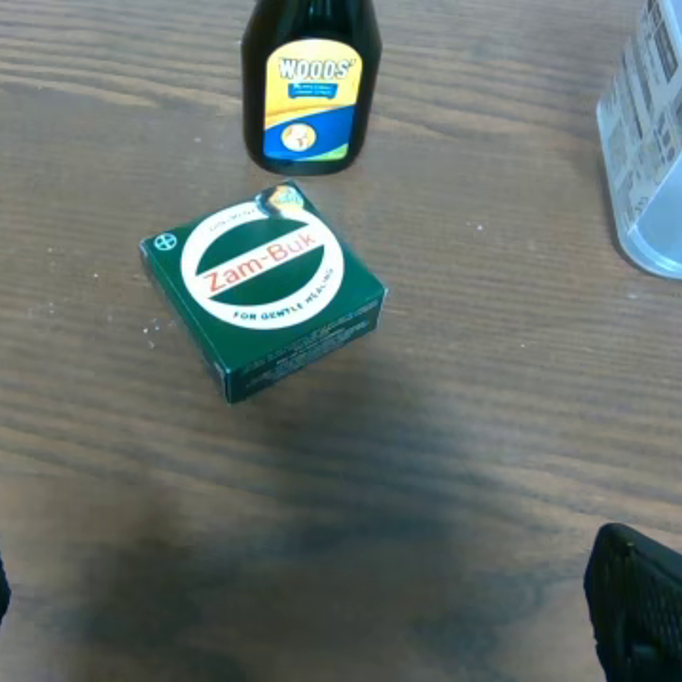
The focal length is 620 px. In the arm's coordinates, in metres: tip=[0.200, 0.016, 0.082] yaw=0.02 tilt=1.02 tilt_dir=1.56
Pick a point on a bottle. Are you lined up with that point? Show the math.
Bottle: pixel (311, 40)
Where the gripper would land if it went straight down: (262, 637)
Gap right in the image ≈ 0.012 m
Gap up in the image ≈ 0.186 m
Image right, in the arm's axes = (cos(yaw), sin(yaw)) = (cos(0.02), sin(0.02)) = (1.000, 0.020)
Image up, in the arm's axes = (-sin(yaw), cos(yaw)) = (-0.020, 1.000)
Move = gap right × image right + gap up × image up = 0.012 × (1.000, 0.020) + 0.186 × (-0.020, 1.000) = (0.008, 0.186) m
New position = tip + move = (0.200, 0.016) + (0.008, 0.186) = (0.208, 0.202) m
Length of the move = √(0.008² + 0.186²) = 0.186 m
Lined up (within 0.02 m)? 0.186 ≥ 0.02, so no
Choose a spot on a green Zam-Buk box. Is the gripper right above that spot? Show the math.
Green Zam-Buk box: pixel (269, 287)
Where the gripper would land if it went straight down: (262, 637)
Gap right in the image ≈ 0.000 m
Gap up in the image ≈ 0.106 m
Image right, in the arm's axes = (cos(yaw), sin(yaw)) = (cos(0.02), sin(0.02)) = (1.000, 0.020)
Image up, in the arm's axes = (-sin(yaw), cos(yaw)) = (-0.020, 1.000)
Move = gap right × image right + gap up × image up = 0.000 × (1.000, 0.020) + 0.106 × (-0.020, 1.000) = (-0.002, 0.106) m
New position = tip + move = (0.200, 0.016) + (-0.002, 0.106) = (0.198, 0.122) m
Length of the move = √((-0.002)² + 0.106²) = 0.106 m
Lined up (within 0.02 m)? 0.106 ≥ 0.02, so no
